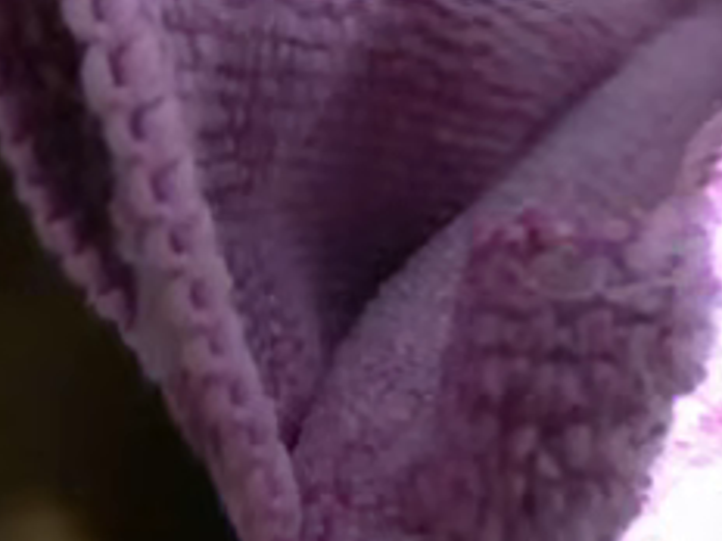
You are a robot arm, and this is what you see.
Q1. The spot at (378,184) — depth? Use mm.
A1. roughly 100 millimetres

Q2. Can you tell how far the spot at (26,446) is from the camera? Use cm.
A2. roughly 10.2 centimetres

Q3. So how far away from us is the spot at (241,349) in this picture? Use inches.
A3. roughly 3.2 inches

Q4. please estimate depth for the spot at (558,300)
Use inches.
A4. roughly 2.7 inches

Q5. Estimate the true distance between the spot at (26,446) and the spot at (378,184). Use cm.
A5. roughly 4.4 centimetres

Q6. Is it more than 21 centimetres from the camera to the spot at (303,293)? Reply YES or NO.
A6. NO

